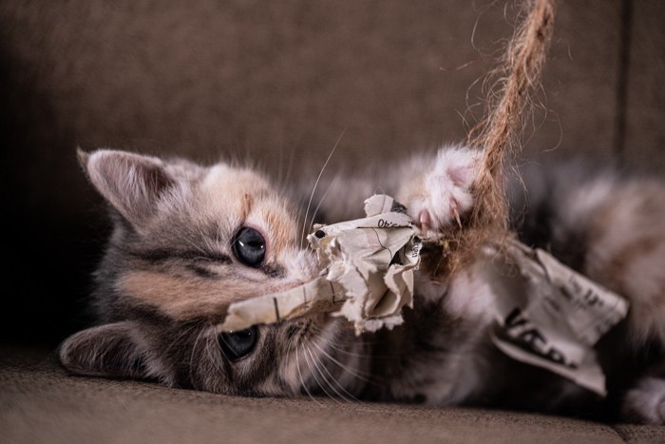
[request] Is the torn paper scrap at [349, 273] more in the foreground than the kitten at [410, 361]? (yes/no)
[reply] Yes
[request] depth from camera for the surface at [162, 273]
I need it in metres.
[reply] About 0.296m.
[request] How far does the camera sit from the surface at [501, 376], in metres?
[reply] Depth: 0.340m.
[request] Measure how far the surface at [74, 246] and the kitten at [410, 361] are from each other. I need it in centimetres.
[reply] I'd say 16.4cm.
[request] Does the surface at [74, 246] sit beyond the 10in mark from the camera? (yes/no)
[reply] Yes
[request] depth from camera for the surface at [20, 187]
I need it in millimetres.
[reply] 384mm or so.
